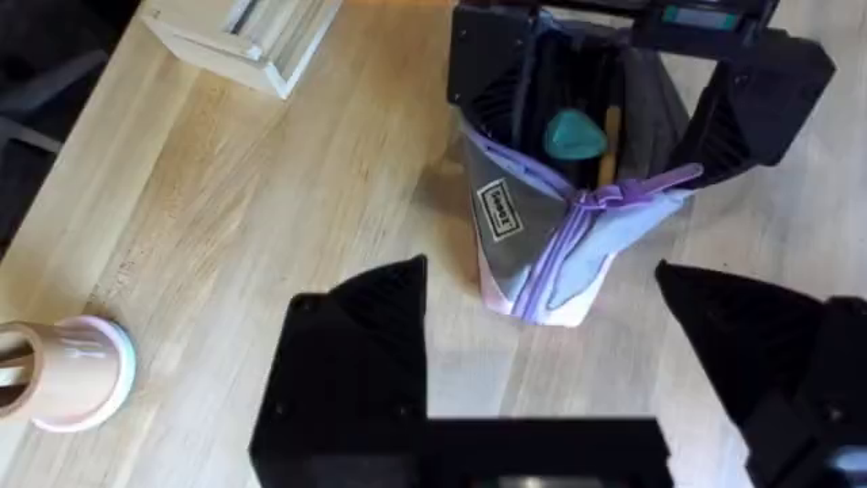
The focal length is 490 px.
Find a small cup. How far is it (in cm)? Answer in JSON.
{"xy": [79, 353], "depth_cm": 32.6}
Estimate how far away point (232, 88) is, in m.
0.423
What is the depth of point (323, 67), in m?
0.421
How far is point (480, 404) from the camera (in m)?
0.336
